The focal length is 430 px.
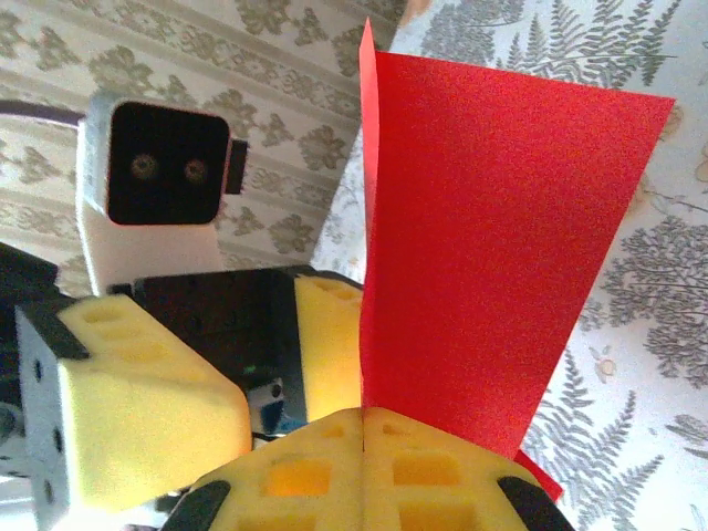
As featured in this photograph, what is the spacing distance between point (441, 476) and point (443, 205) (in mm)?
57

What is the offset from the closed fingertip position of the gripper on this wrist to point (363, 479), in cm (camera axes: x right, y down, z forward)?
(0.0, -0.4, -3.0)

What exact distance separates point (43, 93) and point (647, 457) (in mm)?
669

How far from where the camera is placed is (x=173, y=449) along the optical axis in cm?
8.5

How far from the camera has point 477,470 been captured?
6.5 cm

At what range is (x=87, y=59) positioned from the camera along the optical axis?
1.684 ft

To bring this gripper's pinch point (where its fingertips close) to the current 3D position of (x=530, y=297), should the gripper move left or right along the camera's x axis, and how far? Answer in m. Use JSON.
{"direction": "right", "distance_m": 0.042}

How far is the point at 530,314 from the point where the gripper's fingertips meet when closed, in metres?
0.052

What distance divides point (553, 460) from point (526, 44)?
28.4 centimetres

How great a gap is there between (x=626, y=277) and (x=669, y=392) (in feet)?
0.188

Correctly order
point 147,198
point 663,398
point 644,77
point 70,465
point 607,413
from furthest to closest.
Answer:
1. point 644,77
2. point 607,413
3. point 663,398
4. point 147,198
5. point 70,465

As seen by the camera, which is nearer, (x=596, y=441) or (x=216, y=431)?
(x=216, y=431)

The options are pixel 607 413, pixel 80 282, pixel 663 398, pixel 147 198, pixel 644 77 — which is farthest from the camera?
pixel 80 282

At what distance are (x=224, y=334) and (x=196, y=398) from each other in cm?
8.6

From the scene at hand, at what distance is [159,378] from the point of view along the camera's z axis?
86 mm

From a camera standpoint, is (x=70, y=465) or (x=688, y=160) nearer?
(x=70, y=465)

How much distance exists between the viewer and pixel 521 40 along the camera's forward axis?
1.065ft

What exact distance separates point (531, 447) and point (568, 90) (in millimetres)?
212

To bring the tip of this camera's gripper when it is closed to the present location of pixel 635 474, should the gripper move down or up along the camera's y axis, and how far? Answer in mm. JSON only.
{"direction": "down", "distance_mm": 59}

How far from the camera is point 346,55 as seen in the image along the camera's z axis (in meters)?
0.597

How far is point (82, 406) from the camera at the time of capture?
0.084 meters

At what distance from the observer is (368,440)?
0.074 m

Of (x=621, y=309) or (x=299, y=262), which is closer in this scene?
(x=621, y=309)

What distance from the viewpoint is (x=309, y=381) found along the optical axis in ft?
0.550

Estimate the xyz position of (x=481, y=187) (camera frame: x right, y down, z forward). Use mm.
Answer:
(29, -18, 100)

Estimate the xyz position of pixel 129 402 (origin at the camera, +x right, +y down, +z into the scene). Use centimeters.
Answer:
(-4.5, 2.7, 8.4)

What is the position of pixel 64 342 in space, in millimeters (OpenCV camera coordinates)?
(-64, 17, 94)
